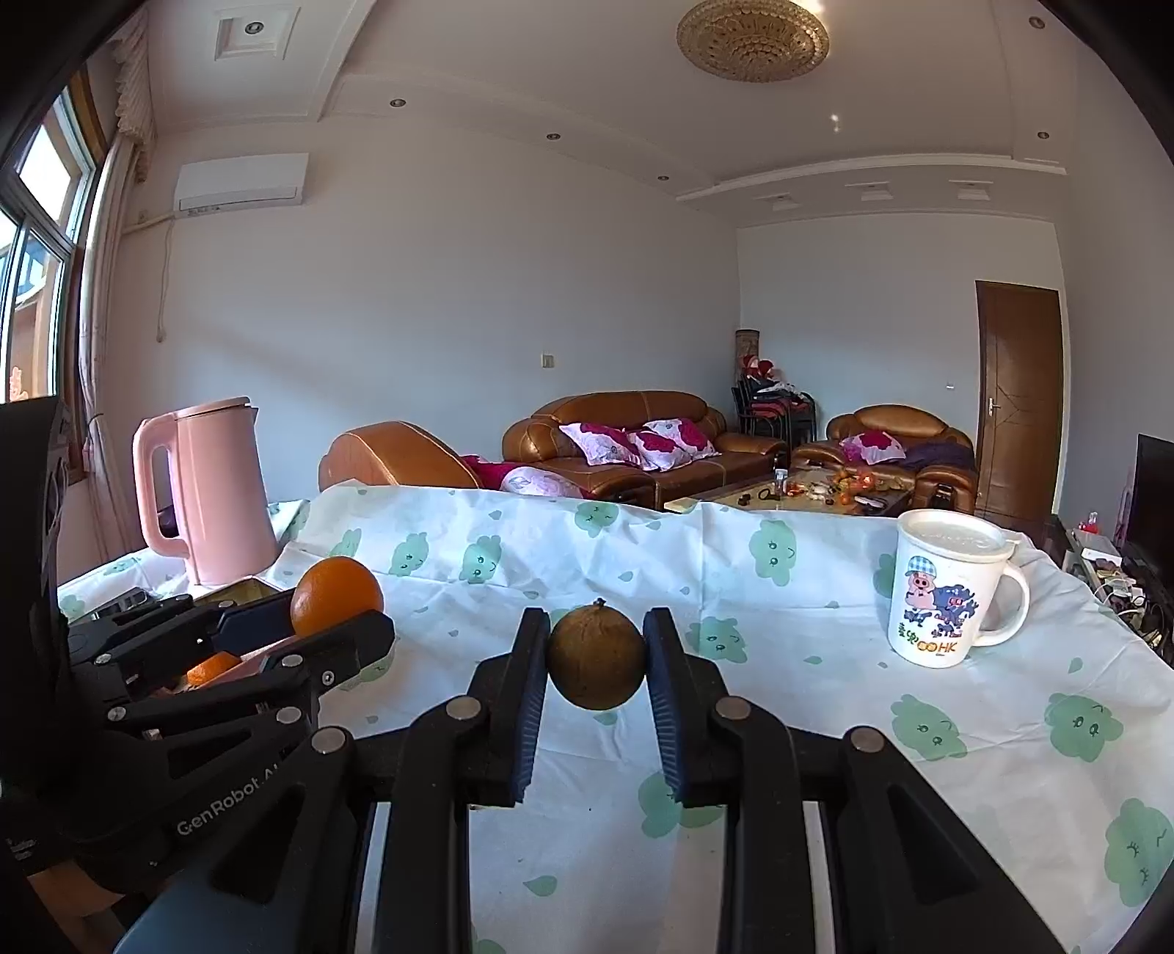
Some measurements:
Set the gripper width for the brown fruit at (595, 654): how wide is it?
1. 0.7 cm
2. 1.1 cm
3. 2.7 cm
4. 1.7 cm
3
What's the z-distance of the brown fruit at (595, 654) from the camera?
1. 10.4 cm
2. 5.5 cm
1
